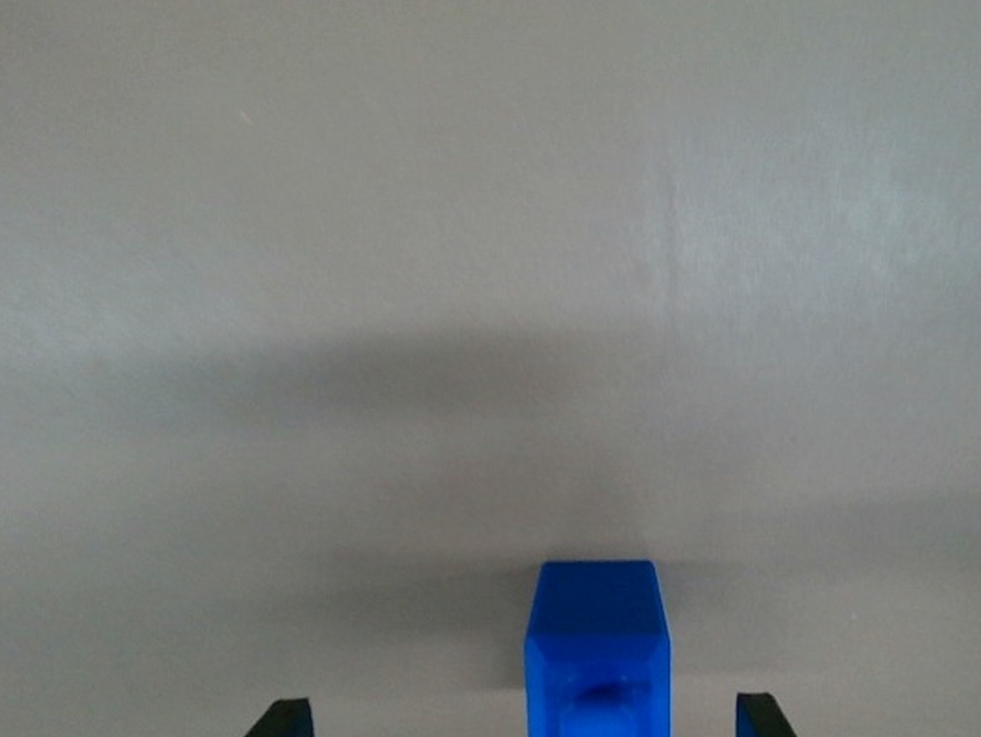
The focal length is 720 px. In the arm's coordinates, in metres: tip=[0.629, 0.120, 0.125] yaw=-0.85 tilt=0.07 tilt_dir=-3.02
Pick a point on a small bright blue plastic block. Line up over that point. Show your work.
Small bright blue plastic block: pixel (598, 643)
Where the gripper would land: (566, 517)
Offset right in the picture ≈ 0.013 m
Offset up in the picture ≈ -0.021 m
Picture right, in the arm's axes = (cos(yaw), sin(yaw)) = (cos(-0.85), sin(-0.85)) = (0.660, -0.751)
Picture up, in the arm's axes = (-sin(yaw), cos(yaw)) = (0.751, 0.660)
Move = offset right × picture right + offset up × picture up = 0.013 × (0.660, -0.751) + (-0.021) × (0.751, 0.660) = (-0.007, -0.024) m
Goal = tip + move = (0.629, 0.120) + (-0.007, -0.024) = (0.622, 0.096) m
Length of the move = √((-0.007)² + (-0.024)²) = 0.025 m
Lined up before the move (within 0.02 m)? 0.025 ≥ 0.02, so no
